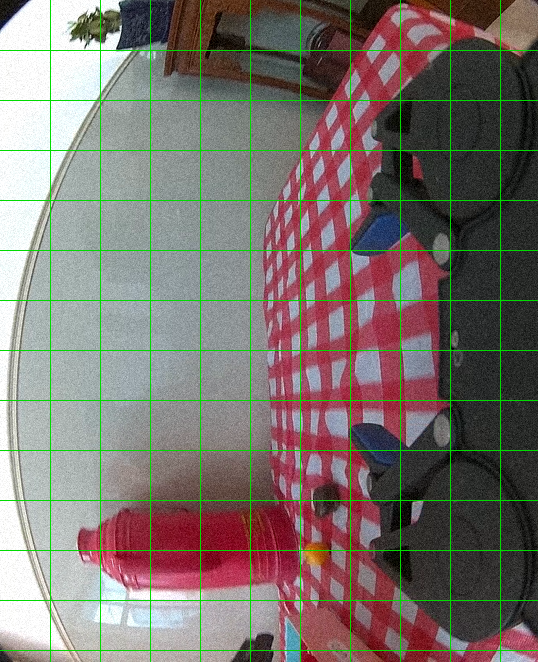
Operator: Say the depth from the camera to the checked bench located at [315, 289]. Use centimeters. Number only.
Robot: 39.4
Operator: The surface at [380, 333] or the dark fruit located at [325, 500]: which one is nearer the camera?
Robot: surface at [380, 333]
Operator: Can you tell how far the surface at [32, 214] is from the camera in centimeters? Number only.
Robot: 51.5
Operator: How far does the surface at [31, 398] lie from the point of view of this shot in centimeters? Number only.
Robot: 45.1
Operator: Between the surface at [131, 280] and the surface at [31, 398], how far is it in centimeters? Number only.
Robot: 32.5
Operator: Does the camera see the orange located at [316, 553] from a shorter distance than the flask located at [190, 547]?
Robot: yes
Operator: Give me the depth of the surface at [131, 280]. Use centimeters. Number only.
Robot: 56.2
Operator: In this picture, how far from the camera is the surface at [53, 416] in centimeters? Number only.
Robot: 46.1
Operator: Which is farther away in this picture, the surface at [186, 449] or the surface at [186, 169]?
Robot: surface at [186, 169]
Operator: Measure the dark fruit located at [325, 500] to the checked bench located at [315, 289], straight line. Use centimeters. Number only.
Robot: 25.8
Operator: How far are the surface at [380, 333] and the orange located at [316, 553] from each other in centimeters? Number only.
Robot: 26.9
